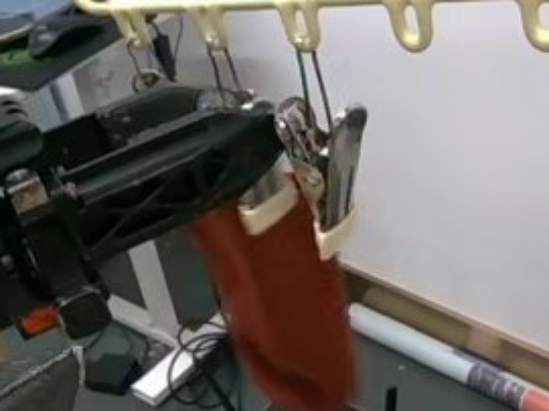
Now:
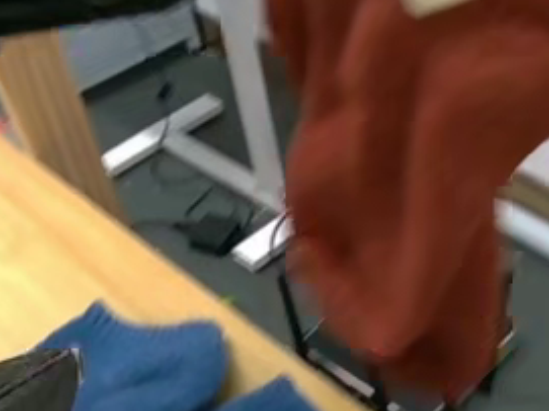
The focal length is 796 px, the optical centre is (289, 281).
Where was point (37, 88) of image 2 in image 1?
out of view
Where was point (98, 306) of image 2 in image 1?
out of view
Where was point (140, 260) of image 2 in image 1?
out of view
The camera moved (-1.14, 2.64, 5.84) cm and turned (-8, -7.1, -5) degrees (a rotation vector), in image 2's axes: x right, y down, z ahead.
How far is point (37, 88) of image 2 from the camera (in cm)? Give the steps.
In image 1: out of view, so can't triangulate
Estimated depth ≈ 51.7 cm
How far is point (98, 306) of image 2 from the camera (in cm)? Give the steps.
In image 1: out of view, so can't triangulate
Estimated depth ≈ 40.3 cm
